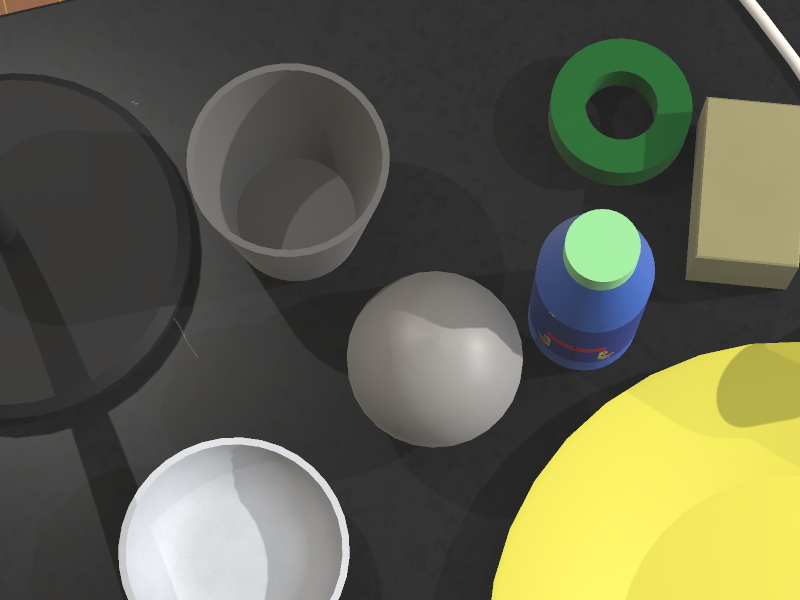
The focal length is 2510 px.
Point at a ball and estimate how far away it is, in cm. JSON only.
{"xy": [434, 359], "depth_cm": 102.4}
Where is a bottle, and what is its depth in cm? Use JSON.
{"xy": [590, 289], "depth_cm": 100.4}
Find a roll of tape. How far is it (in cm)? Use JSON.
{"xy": [634, 74], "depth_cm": 111.3}
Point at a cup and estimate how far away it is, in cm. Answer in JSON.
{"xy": [289, 167], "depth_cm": 111.7}
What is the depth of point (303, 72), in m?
1.044
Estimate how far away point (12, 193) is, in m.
1.100
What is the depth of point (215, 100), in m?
1.040
